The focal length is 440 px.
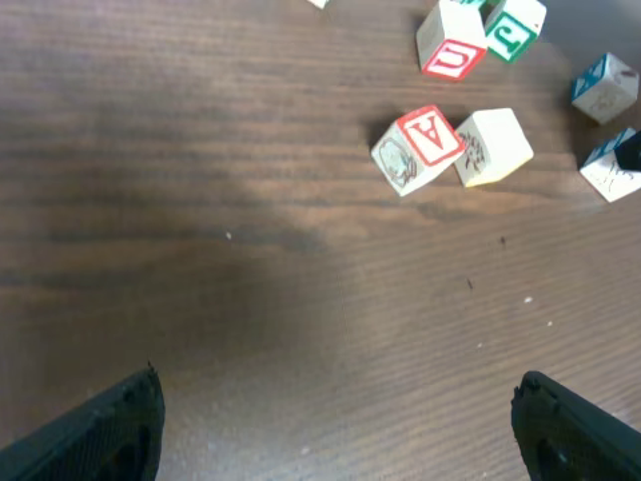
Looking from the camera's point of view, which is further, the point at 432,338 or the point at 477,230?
the point at 477,230

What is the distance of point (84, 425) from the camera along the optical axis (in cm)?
7.0

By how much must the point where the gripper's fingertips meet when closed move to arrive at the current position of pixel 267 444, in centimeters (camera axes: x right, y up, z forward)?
(-2.4, -4.6, 7.5)

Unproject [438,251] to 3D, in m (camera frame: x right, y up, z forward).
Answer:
(0.063, -0.006, 0.227)

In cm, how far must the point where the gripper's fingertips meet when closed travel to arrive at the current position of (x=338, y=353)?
9.8

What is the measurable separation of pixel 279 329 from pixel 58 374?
8.2cm

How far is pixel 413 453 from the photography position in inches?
7.33

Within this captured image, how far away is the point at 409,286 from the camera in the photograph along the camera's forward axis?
8.45 inches

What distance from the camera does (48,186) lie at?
0.178 m

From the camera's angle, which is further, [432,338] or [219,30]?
[219,30]

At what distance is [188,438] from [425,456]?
10.0 cm

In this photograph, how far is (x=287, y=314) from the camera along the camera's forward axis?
0.626 feet

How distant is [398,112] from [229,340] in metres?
0.160

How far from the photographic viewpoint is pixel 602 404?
0.227 meters

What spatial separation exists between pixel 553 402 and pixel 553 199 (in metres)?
0.228

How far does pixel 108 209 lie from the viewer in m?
0.182

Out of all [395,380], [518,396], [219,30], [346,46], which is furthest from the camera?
[346,46]

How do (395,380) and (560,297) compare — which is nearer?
(395,380)

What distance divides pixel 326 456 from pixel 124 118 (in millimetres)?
170

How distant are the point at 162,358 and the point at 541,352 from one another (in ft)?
0.618

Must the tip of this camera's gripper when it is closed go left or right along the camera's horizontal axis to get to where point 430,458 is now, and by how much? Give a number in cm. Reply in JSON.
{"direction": "right", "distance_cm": 4.5}

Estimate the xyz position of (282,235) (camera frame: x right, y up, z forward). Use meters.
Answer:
(-0.017, 0.002, 0.202)

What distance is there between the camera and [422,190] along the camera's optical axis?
0.783 feet

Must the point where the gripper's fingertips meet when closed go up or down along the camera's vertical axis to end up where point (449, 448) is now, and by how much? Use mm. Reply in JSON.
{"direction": "down", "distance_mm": 60}

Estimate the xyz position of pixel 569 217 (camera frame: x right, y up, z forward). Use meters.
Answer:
(0.159, 0.015, 0.269)

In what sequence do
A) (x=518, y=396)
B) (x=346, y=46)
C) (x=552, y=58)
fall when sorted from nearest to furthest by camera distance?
(x=518, y=396) → (x=346, y=46) → (x=552, y=58)

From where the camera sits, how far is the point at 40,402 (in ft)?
0.498
